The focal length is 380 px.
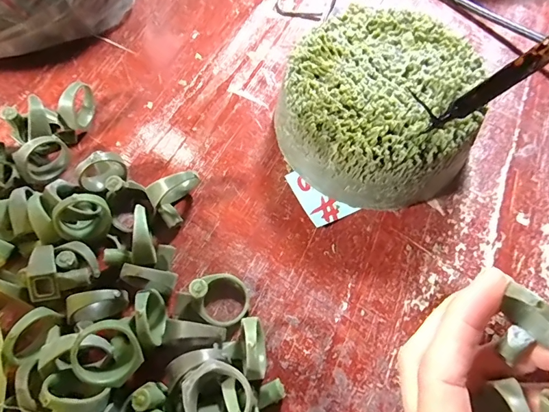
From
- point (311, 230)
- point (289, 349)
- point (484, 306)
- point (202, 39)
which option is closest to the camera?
point (484, 306)

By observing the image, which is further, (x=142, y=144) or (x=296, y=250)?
(x=142, y=144)

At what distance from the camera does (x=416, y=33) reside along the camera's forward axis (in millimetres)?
202

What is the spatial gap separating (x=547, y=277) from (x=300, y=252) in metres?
0.125

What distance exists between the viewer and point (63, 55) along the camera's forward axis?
0.857 feet

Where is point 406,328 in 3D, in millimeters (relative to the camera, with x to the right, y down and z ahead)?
(64, 60, 186)

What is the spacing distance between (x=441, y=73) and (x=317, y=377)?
0.519ft

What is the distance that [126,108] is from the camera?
0.243 meters

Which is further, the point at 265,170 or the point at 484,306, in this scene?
the point at 265,170

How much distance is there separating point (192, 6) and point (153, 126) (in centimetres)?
10.5

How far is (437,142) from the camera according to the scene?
0.177 m

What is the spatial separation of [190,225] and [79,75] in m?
0.135

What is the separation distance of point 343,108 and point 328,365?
12.2 centimetres

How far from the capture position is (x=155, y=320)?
0.185 m

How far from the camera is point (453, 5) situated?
0.876 feet

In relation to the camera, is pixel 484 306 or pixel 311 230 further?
pixel 311 230

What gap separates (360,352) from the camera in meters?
0.182

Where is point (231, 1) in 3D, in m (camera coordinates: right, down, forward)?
(-0.031, -0.148, 0.277)

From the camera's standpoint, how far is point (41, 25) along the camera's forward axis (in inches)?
9.14

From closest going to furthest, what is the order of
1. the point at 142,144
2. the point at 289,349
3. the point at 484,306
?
1. the point at 484,306
2. the point at 289,349
3. the point at 142,144

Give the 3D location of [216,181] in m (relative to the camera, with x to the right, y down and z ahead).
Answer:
(-0.033, -0.014, 0.221)

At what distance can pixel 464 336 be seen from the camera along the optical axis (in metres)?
0.131

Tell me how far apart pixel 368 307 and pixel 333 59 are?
5.00 inches
